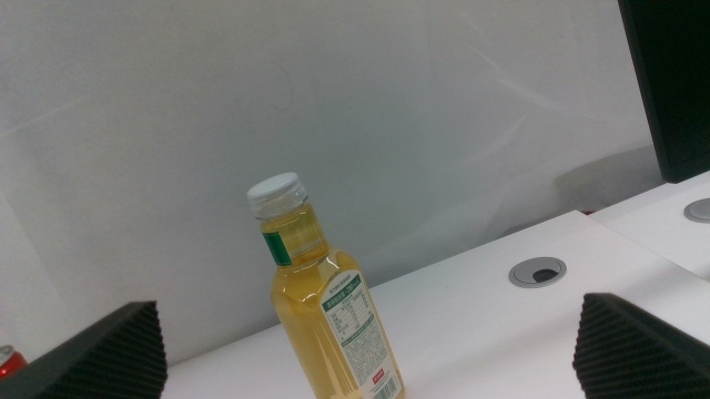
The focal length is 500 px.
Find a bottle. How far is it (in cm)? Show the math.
Position in the image: (322, 299)
Edges: (276, 310), (362, 278)
Size in pixels = √((362 - 276)² + (310 - 278)²) = 92 px
True size ≈ 6.6 cm
Depth = focal length · true size / size in pixels = 500 · 6.6 / 92 = 35.9 cm
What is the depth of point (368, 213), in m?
0.602
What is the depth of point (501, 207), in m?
0.640
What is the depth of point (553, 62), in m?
0.609
